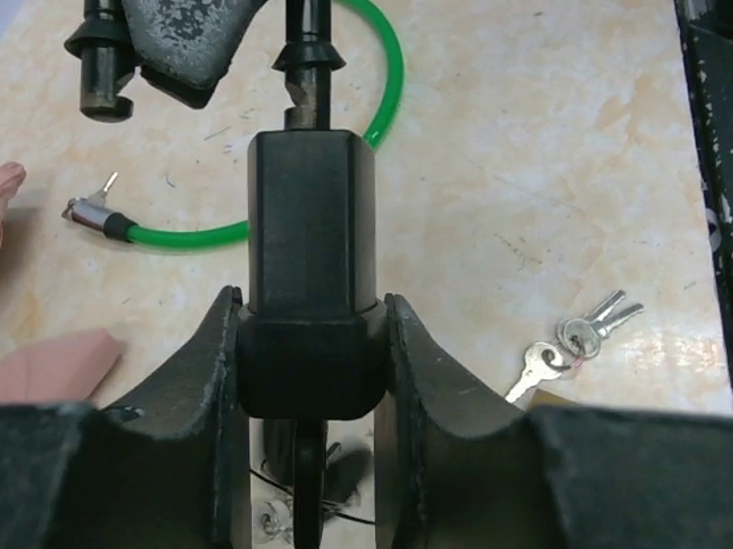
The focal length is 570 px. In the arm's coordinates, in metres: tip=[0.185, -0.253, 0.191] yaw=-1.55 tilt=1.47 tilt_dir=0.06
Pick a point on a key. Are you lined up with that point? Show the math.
Key: at (541, 356)
Where the gripper would land, going straight down: (318, 304)
Gap right in the image ≈ 0.049 m
Gap up in the image ≈ 0.043 m, after correcting for the viewing angle (in raw pixels, the point is below the landing spot)
Image right, in the arm's axes = (cos(yaw), sin(yaw)) = (cos(-1.55), sin(-1.55)) = (0.021, -1.000)
Image up, in the arm's axes = (-sin(yaw), cos(yaw)) = (1.000, 0.021)
Move = gap right · image right + gap up · image up = 0.049 · (0.021, -1.000) + 0.043 · (1.000, 0.021) = (0.044, -0.048) m
Target = tip + move = (0.185, -0.253) + (0.044, -0.048) = (0.229, -0.301) m
Distance to move = √(0.044² + (-0.048)²) = 0.065 m
Lined up (within 0.02 m)? 0.065 ≥ 0.02, so no
